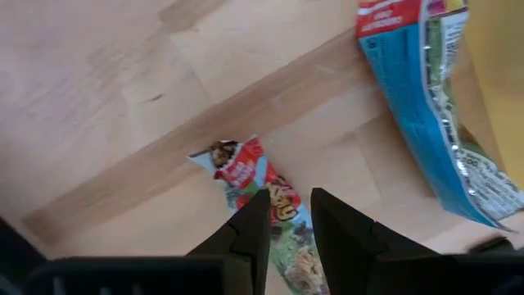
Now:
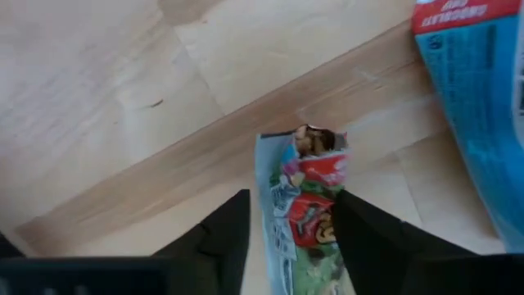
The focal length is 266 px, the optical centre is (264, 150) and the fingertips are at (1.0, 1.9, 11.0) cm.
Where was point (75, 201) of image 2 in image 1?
[80, 189]
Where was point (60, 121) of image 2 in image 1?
[69, 116]
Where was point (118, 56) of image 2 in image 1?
[122, 59]
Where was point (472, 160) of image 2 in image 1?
[409, 135]
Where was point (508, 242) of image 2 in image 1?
[443, 200]
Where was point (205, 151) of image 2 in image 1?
[200, 135]
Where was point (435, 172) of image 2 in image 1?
[383, 146]
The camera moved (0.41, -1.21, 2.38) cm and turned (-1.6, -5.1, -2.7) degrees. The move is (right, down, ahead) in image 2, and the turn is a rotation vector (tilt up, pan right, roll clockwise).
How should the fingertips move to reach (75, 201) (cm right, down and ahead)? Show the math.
In image 1: (80, 189)
Lens distortion: small
Without the rotation = (80, 189) rotated by (1.6, 5.1, 2.7) degrees = (112, 172)
Parallax in x = 112 - 75 = 37 px
Pixels from centre = 112 - 264 = -152 px
Depth = (focal length * move right - pixels from centre * move ahead) / parallax = (266 * 0.41 - (-152) * 2.38) / 37 = (109.06 - (-361.76)) / 37 = 470.82 / 37 = 12.7 cm
Right of the camera = (x - centre x) * depth / focal length = (75 - 264) * 12.7 / 266 = -9.0 cm
Down from the camera = (y - centre y) * depth / focal length = (201 - 150) * 12.7 / 266 = 2.4 cm
Offset = (right, down, depth) - fingertips = (-9.0, 2.4, 12.7) - (1.0, 1.9, 11.0) = (-10.0, 0.5, 1.7) cm
Between the fingers? no
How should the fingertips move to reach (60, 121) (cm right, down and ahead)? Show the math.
In image 1: (69, 116)
Lens distortion: small
Without the rotation = (69, 116) rotated by (1.6, 5.1, 2.7) degrees = (104, 102)
Parallax in x = 104 - 60 = 44 px
Pixels from centre = 104 - 264 = -160 px
Depth = (focal length * move right - pixels from centre * move ahead) / parallax = (266 * 0.41 - (-160) * 2.38) / 44 = (109.06 - (-380.8)) / 44 = 489.86 / 44 = 11.1 cm
Right of the camera = (x - centre x) * depth / focal length = (60 - 264) * 11.1 / 266 = -8.5 cm
Down from the camera = (y - centre y) * depth / focal length = (121 - 150) * 11.1 / 266 = -1.2 cm
Offset = (right, down, depth) - fingertips = (-8.5, -1.2, 11.1) - (1.0, 1.9, 11.0) = (-9.5, -3.1, 0.1) cm
Between the fingers? no
